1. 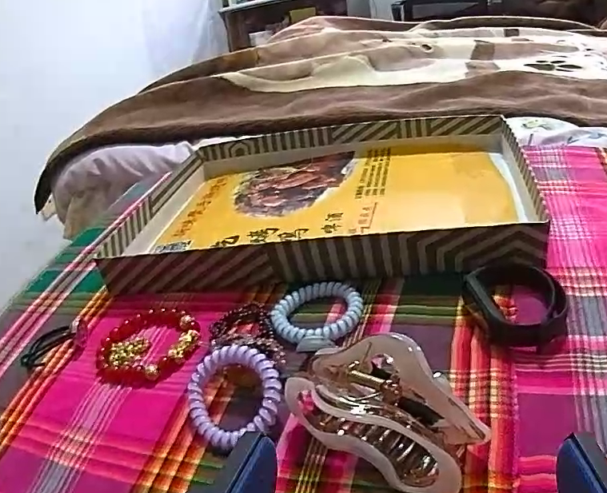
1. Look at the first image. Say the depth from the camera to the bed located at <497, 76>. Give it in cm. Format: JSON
{"result_cm": 90.7}
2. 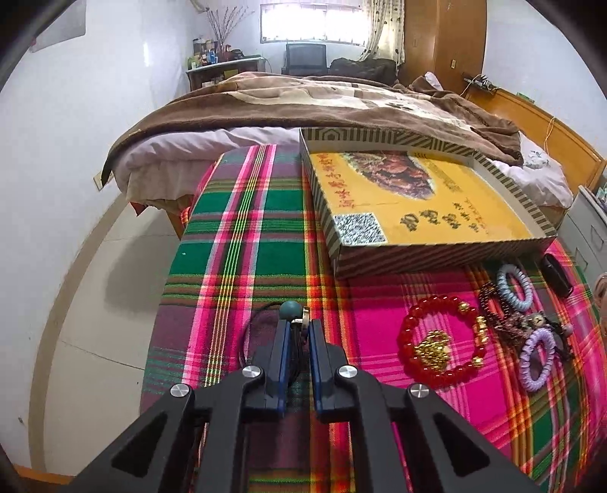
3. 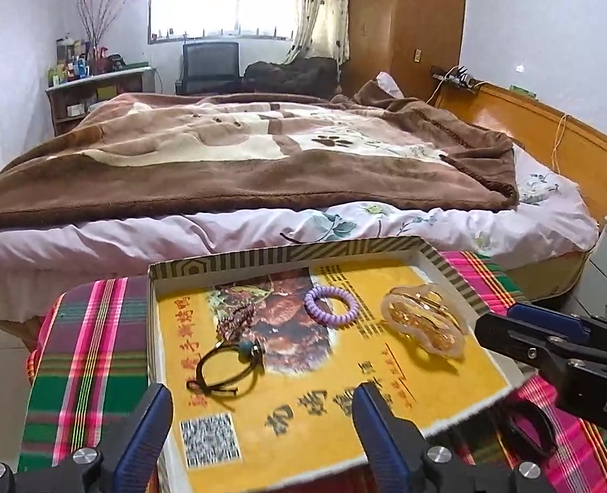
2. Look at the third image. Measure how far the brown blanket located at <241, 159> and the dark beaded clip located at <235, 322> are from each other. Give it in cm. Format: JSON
{"result_cm": 59.0}
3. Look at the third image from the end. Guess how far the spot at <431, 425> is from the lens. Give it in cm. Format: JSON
{"result_cm": 17.3}
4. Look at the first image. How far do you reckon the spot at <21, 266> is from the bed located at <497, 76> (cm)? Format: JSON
{"result_cm": 148.2}
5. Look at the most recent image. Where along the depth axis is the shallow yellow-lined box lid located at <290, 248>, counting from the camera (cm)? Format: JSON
{"result_cm": 35.9}
